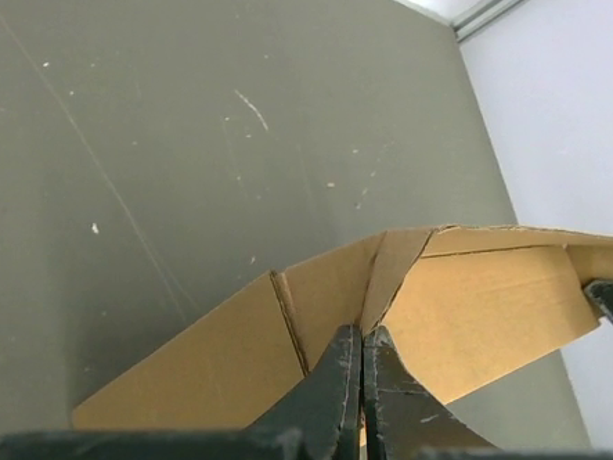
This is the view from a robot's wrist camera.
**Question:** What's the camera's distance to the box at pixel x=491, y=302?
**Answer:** Looks like 25.0 cm.

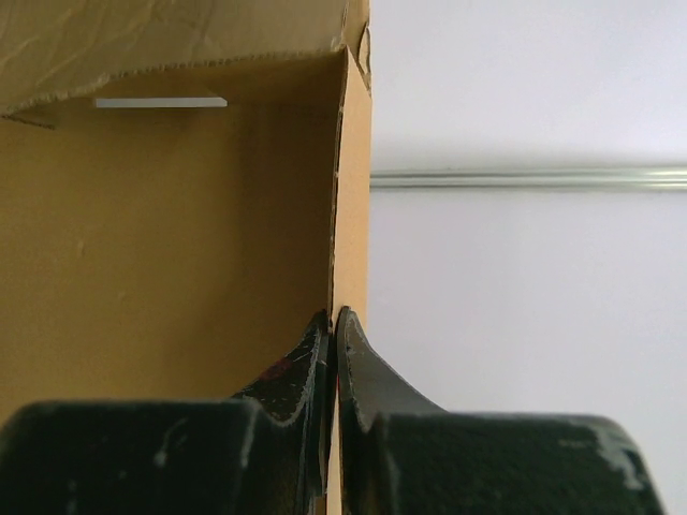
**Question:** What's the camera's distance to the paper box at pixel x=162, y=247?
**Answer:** Looks like 18.8 cm.

